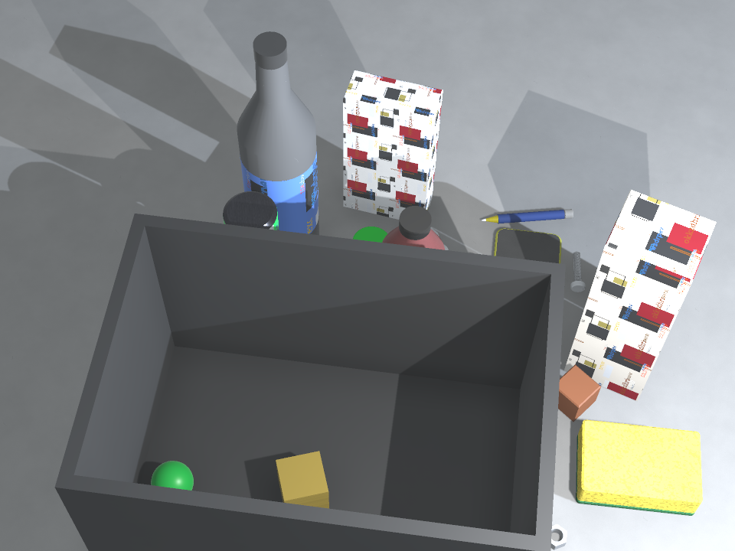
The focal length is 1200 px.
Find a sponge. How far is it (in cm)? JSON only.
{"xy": [638, 467], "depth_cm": 113.2}
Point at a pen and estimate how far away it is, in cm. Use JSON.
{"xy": [530, 216], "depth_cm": 131.9}
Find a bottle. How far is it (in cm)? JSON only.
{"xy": [279, 141], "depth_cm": 112.5}
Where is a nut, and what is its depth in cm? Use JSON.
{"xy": [562, 534], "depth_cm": 112.6}
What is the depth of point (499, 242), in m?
1.301
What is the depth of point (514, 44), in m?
1.470
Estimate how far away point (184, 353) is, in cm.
122.8
